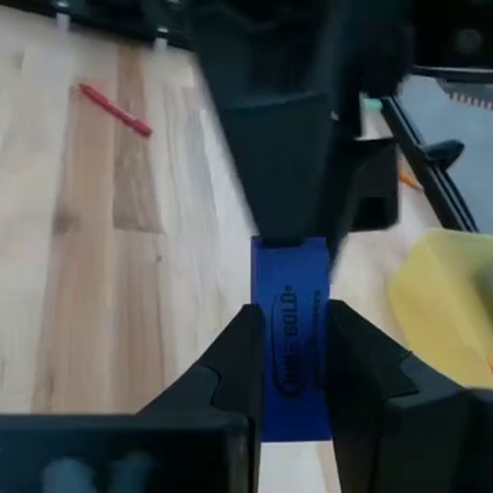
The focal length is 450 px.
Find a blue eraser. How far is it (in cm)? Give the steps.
Position in the image: (289, 269)
Edges: (291, 247), (291, 440)
Size in pixels = 440 - 247 = 193 px
Physical size ≈ 4.6 cm
Distance from the camera = focal length × physical size / size in pixels = 450 × 4.6 / 193 = 10.7 cm
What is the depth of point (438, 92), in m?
2.928
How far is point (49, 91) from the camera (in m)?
0.411
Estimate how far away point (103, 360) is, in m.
0.281
